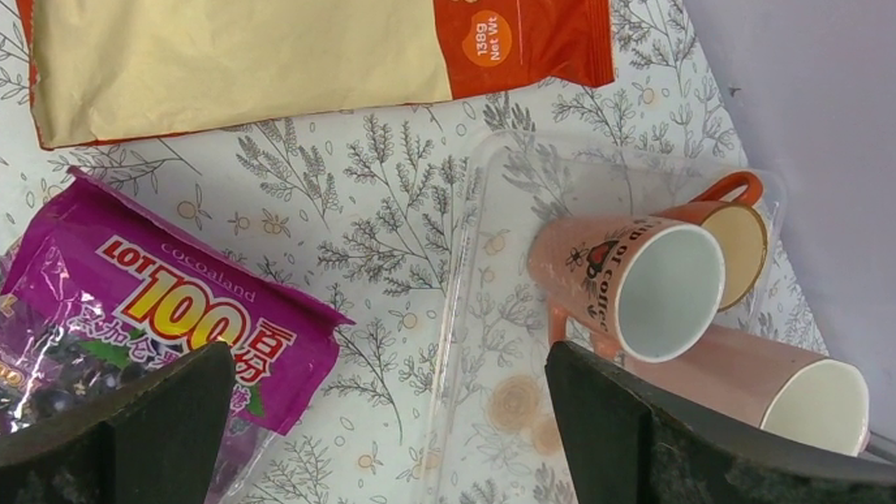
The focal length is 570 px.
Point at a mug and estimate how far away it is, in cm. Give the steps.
Position in the image: (653, 275)
Endpoints: (527, 264), (719, 302)
Span in the image = sqrt((719 - 527)^2 + (302 - 264)^2) = 196 px
Physical span ≈ 10.2 cm
Depth = focal length * physical span / span in the image = 570 * 10.2 / 196 = 29.7 cm
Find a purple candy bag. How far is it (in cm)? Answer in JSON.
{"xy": [108, 294], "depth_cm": 20.1}
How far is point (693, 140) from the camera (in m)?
0.364
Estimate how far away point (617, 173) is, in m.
0.350
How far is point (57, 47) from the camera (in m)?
0.230
